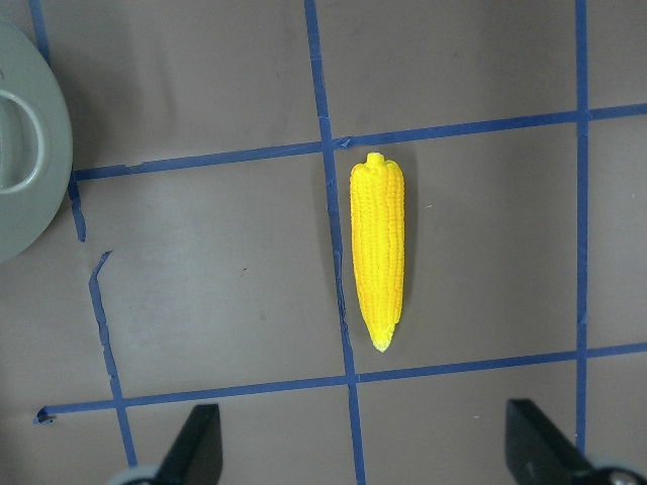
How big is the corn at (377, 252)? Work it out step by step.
Physical size ≈ 18.4 cm
Edge pixels: (377, 153), (377, 348)
Size in the image = 348 - 153 = 195 px
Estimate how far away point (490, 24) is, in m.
0.416
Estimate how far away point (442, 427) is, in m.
0.504
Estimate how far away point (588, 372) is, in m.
0.490
